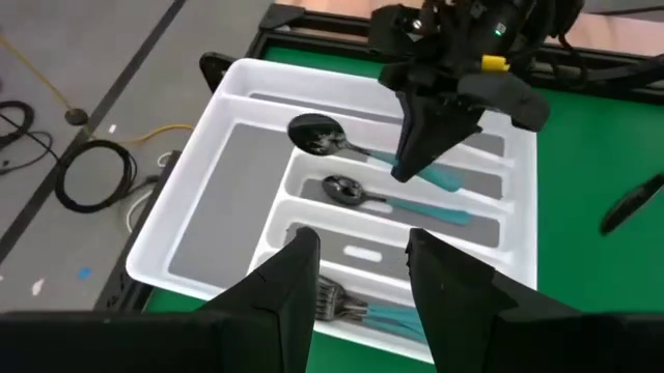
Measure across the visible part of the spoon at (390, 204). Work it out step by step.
Physical size ≈ 16.8 cm
Endpoints: (322, 184), (463, 225)
Apparent size = √((463 - 322)² + (225 - 184)²) = 147 px
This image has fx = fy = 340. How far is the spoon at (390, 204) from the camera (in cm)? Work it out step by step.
Depth = focal length × physical size / apparent size = 340 × 16.8 / 147 = 38.9 cm
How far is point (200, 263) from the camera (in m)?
0.374
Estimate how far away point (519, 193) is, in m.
0.369
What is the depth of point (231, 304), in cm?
6.1
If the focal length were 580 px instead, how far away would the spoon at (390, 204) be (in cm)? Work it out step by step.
Depth = focal length × physical size / apparent size = 580 × 16.8 / 147 = 66.3 cm
